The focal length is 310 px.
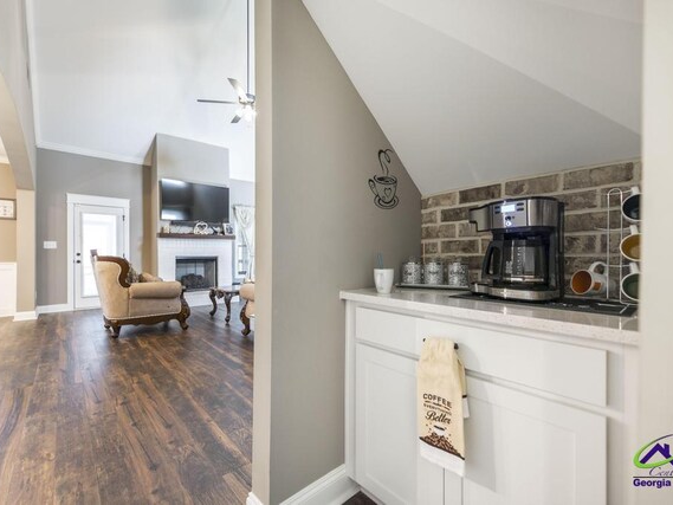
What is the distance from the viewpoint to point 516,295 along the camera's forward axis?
1.08 meters

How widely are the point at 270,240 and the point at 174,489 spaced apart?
1185 mm

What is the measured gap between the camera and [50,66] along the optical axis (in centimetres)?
377

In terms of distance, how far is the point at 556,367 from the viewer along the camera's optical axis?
2.65ft

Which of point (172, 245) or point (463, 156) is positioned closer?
point (463, 156)

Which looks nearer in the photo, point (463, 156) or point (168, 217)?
point (463, 156)

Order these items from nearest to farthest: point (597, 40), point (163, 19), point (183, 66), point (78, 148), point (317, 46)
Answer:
point (597, 40) < point (317, 46) < point (163, 19) < point (183, 66) < point (78, 148)

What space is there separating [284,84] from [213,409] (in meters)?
1.96

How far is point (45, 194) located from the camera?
4886 millimetres

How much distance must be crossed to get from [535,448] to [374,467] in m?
0.66

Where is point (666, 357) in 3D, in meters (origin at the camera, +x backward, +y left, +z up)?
(-0.52, -0.54, -0.17)

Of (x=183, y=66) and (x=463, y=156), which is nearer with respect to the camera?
(x=463, y=156)

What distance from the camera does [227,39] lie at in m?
3.93

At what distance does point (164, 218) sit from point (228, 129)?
79.6 inches

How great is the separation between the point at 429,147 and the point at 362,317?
90cm

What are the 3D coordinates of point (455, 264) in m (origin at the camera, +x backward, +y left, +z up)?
(-1.55, -0.59, -0.06)

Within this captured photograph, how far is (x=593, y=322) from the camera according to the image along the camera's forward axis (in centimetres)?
77

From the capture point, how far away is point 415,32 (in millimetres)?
1184

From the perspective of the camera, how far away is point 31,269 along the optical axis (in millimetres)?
4526

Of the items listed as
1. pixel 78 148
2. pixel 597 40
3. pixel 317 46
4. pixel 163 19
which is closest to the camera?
pixel 597 40

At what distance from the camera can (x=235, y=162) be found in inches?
263

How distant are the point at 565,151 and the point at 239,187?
6.73m

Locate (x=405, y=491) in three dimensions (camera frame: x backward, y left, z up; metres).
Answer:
(-1.15, -0.25, -0.89)
